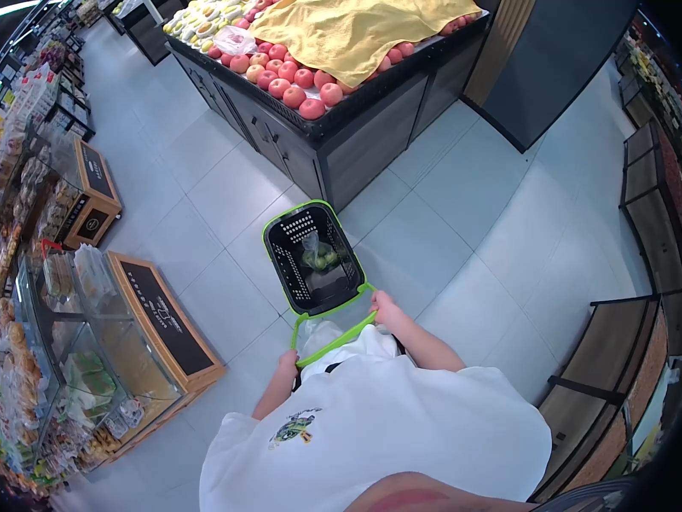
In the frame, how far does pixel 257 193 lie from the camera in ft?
5.578

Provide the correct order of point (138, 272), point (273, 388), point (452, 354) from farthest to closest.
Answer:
point (138, 272), point (273, 388), point (452, 354)

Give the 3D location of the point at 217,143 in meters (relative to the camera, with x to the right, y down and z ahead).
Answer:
(-0.942, -0.870, 1.734)

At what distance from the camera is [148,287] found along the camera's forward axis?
80.62 inches

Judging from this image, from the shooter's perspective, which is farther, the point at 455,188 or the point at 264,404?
the point at 455,188

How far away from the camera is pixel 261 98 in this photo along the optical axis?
84.7 centimetres

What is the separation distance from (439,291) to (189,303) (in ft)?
5.527

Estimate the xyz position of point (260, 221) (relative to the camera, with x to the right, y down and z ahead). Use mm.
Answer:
(-527, -222, 1662)

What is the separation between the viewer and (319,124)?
0.755 meters

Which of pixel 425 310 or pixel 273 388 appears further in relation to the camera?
pixel 425 310

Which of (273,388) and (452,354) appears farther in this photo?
(273,388)

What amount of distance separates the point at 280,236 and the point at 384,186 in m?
0.796

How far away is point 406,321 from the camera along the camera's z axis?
60.5cm

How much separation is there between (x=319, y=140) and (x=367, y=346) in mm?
660

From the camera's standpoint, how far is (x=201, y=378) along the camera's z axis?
45.06 inches

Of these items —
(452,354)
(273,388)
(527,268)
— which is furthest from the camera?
(527,268)

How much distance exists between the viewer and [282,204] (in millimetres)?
1664

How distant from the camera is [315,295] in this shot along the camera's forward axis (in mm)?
1505

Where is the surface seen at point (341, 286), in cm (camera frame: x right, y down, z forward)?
(0.3, 18.3, 155.9)

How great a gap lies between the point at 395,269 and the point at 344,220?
46.5cm

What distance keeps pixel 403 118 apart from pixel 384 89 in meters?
0.393

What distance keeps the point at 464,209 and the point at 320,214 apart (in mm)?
991

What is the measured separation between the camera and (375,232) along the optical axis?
1707mm
